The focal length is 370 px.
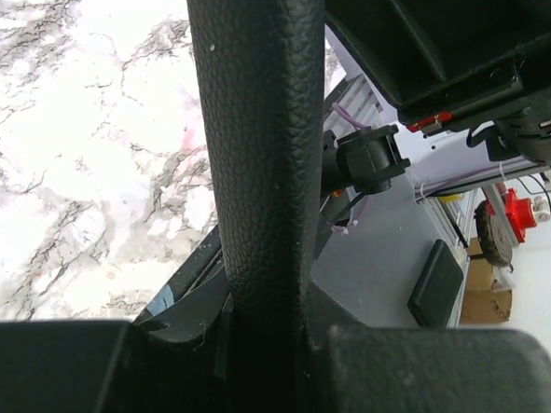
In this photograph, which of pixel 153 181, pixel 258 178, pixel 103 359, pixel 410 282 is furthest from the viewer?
pixel 410 282

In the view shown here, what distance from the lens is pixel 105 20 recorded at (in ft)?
1.304

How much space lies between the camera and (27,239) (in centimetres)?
30.5

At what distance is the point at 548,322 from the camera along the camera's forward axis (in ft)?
7.037

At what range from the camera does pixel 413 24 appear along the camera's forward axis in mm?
143

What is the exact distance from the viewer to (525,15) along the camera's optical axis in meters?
0.134

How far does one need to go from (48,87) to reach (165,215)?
0.526ft

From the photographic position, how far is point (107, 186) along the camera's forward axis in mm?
360

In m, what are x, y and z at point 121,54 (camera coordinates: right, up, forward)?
(-0.167, 0.165, 0.402)

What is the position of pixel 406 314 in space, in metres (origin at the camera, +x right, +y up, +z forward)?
(0.256, -0.211, 0.698)

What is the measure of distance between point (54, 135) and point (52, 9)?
0.130 m

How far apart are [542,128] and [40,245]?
14.53 inches

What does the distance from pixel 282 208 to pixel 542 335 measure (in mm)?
2712

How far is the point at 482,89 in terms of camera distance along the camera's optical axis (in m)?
0.149

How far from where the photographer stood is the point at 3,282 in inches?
11.30

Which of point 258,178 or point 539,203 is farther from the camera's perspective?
point 539,203

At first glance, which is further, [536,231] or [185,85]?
[536,231]

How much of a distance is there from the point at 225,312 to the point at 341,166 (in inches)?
18.13

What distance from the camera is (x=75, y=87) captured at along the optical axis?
0.360 m

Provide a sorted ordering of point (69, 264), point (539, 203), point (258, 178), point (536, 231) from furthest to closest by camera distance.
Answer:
point (536, 231), point (539, 203), point (69, 264), point (258, 178)

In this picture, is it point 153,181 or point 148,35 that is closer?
point 153,181

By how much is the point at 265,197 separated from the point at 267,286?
0.021 metres

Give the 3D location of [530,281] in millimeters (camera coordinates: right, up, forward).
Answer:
(1750, -511, 2423)
